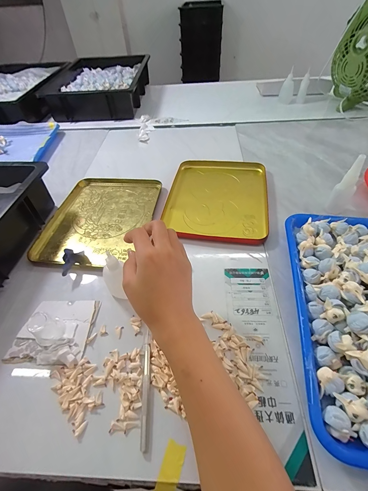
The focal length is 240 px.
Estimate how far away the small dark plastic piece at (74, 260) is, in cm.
40.6
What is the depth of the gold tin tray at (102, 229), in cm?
48.9
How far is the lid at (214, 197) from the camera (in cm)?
50.4
